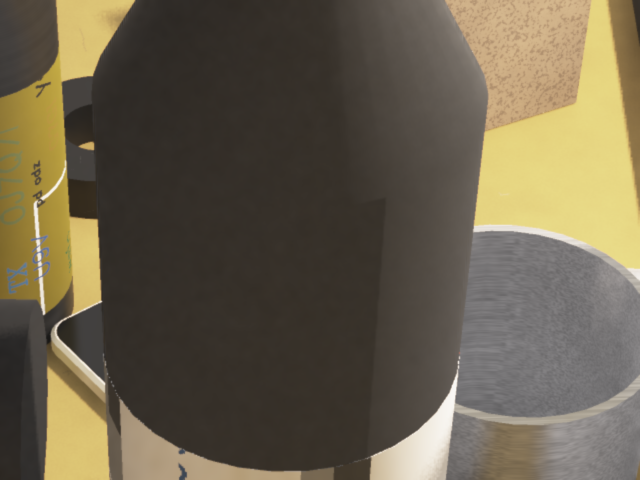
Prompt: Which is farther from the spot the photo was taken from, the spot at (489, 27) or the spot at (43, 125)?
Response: the spot at (489, 27)

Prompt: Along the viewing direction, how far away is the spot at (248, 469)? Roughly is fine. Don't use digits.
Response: forty-four centimetres

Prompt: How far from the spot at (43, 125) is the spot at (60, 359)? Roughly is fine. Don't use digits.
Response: ten centimetres

